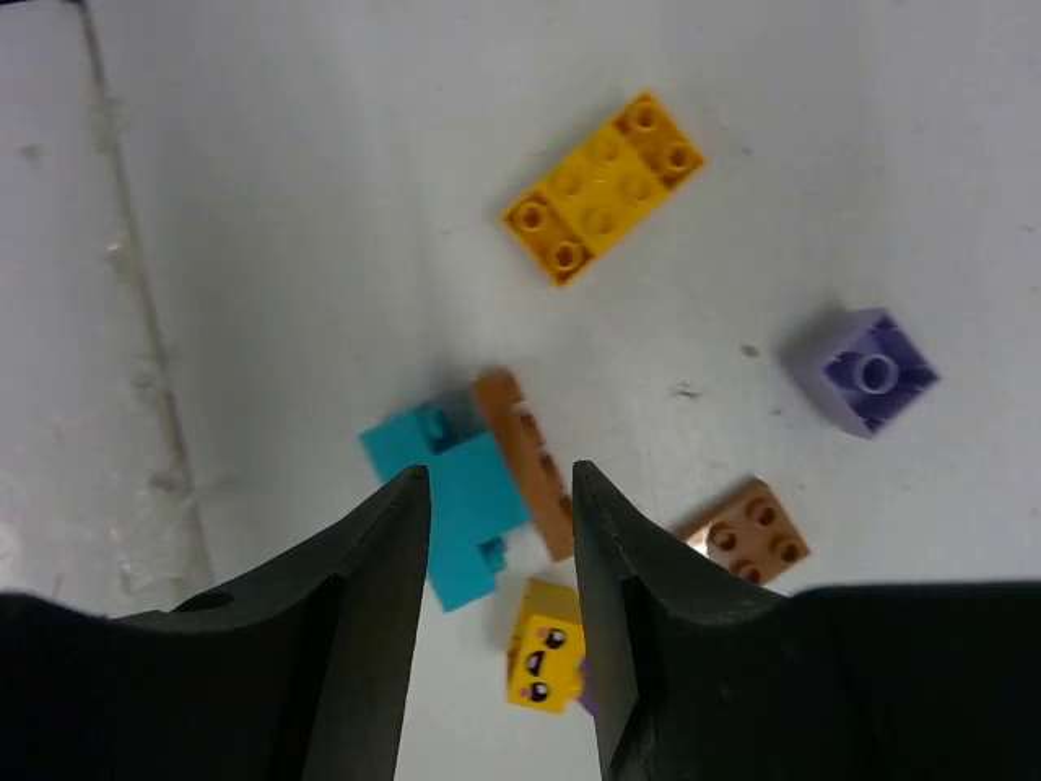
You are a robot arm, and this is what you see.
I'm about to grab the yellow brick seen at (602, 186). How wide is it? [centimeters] The yellow brick seen at (602, 186): about 3.1 centimeters.
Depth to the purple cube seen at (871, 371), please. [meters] Around 0.214 meters.
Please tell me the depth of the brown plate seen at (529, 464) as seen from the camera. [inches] Looks like 7.9 inches.
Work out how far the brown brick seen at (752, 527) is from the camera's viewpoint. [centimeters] About 22.7 centimeters from the camera.
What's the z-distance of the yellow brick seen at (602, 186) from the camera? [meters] The yellow brick seen at (602, 186) sits about 0.205 meters away.
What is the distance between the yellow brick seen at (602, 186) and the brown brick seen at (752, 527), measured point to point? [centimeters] 12.8 centimeters or so.
